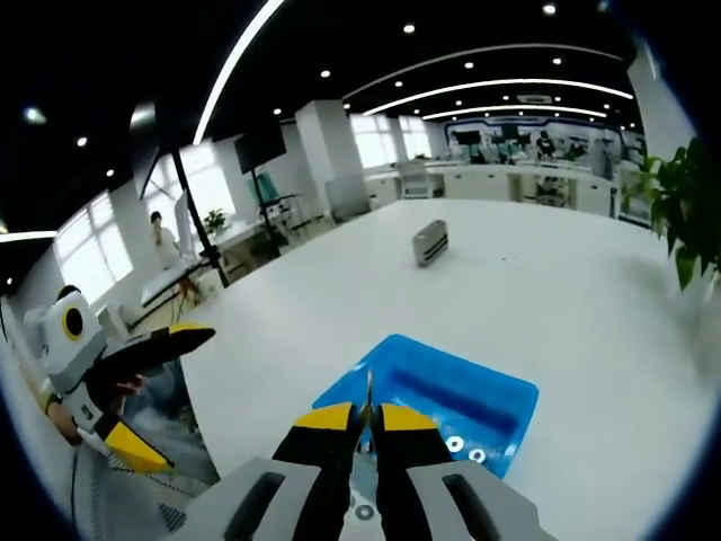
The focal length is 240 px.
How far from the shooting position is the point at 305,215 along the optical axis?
14.633 ft

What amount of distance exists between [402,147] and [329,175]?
9.605 ft

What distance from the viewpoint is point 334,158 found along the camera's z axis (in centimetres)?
356.8

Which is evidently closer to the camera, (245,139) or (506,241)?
(506,241)

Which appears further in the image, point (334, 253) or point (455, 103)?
point (455, 103)

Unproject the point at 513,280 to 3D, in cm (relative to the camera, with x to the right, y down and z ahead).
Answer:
(26.8, -1.8, 36.6)

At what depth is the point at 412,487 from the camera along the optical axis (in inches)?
1.74

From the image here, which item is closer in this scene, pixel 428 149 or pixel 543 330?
pixel 543 330

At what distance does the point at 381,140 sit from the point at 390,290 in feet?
19.002

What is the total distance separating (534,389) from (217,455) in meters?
0.339

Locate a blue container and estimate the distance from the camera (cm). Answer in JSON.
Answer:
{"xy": [451, 395], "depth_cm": 21.6}

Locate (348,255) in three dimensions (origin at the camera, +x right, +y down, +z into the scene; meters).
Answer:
(-0.040, -0.095, 0.642)

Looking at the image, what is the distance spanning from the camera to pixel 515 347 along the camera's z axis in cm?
24.7

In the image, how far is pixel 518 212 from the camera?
679 millimetres

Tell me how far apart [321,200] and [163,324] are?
341.4cm

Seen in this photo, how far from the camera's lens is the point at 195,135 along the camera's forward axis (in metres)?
2.550

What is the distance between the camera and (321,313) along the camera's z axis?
16.60 inches

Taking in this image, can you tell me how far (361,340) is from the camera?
13.25 inches
